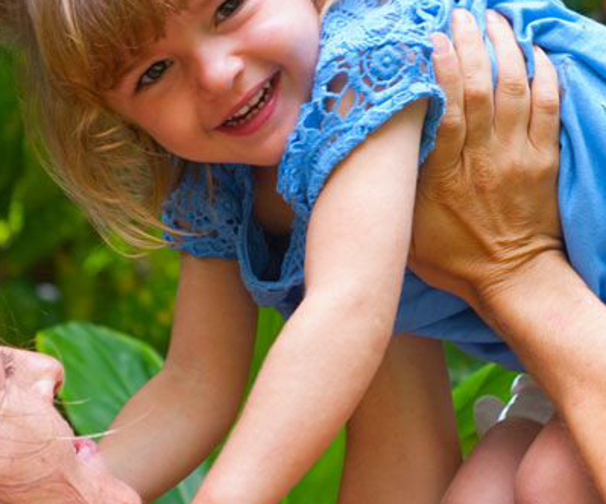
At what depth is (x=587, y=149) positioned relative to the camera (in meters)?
1.51

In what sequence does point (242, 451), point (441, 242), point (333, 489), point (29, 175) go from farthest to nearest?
point (29, 175) > point (333, 489) > point (441, 242) > point (242, 451)

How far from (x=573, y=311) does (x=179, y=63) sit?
21.0 inches

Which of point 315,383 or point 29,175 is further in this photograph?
point 29,175

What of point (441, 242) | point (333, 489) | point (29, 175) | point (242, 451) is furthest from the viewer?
point (29, 175)

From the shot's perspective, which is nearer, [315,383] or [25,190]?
[315,383]

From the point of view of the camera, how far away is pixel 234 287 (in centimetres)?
169

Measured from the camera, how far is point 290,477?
1.28 m

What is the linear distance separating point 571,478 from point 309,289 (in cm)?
36

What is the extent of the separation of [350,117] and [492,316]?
11.8 inches

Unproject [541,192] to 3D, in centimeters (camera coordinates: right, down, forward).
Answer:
(29, -7, 152)

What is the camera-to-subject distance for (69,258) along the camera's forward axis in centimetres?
371

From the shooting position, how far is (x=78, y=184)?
5.63 feet

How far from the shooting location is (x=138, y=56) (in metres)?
1.47

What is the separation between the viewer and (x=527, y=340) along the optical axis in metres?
1.42

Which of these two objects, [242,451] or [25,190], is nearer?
[242,451]

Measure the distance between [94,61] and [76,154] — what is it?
8.8 inches

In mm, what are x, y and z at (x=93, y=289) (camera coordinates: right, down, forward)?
(-582, 104, 3502)

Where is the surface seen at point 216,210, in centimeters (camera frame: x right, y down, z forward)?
(-11, -5, 164)

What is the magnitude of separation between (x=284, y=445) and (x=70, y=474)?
0.84 feet

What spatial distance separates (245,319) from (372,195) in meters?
0.38

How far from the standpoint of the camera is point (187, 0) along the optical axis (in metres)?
1.43

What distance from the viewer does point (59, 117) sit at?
5.44 ft
